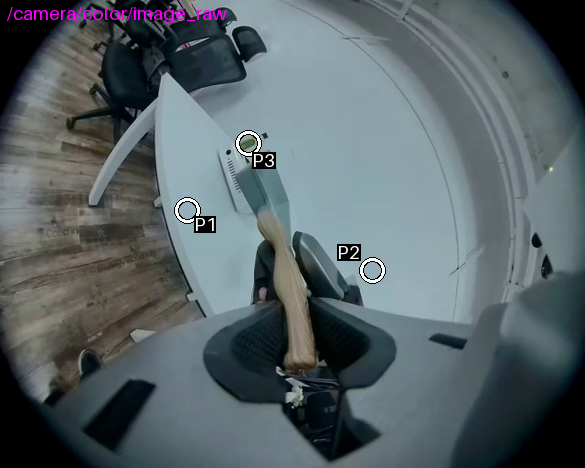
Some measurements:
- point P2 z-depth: 79.1 centimeters
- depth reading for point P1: 25.4 centimeters
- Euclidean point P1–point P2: 94.9 centimeters
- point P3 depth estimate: 69.0 centimeters
